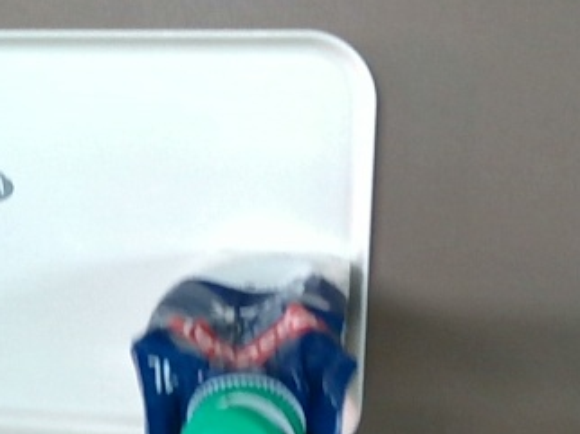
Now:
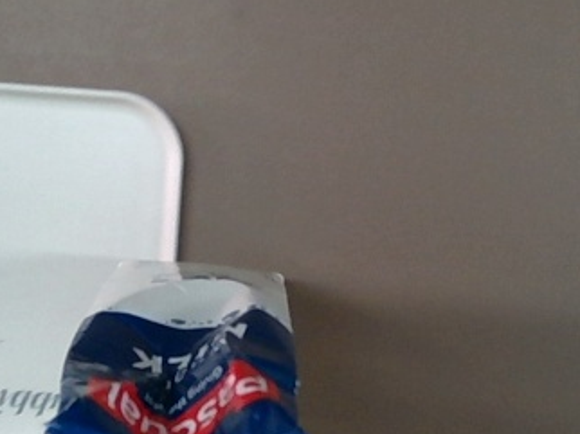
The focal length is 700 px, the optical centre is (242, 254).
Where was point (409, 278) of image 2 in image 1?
out of view
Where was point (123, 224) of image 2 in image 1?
[313, 174]
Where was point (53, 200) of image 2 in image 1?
[238, 153]
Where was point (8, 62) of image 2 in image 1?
[186, 9]
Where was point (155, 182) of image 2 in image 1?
[347, 127]
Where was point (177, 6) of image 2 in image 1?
out of view
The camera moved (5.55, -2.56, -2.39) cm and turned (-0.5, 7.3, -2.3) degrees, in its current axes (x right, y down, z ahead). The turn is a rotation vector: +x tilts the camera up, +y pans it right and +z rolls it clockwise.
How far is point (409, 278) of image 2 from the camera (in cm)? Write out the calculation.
In image 1: out of view, so can't triangulate
Depth by eye ≈ 37.9 cm
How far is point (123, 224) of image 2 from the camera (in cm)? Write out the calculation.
In image 1: (313, 174)
Lens distortion: small
Without the rotation = (313, 174) rotated by (0.5, -7.3, 2.3) degrees = (227, 169)
Disparity in x = 227 − 123 = 104 px
Pixels from centre = 227 − 242 = -15 px
Depth = (focal length × move right − pixels from centre × move ahead) / disparity = (700 × 5.55 − (-15) × (-2.39)) / 104 = (3885 − 35.85) / 104 = 3849.15 / 104 = 37.0 cm
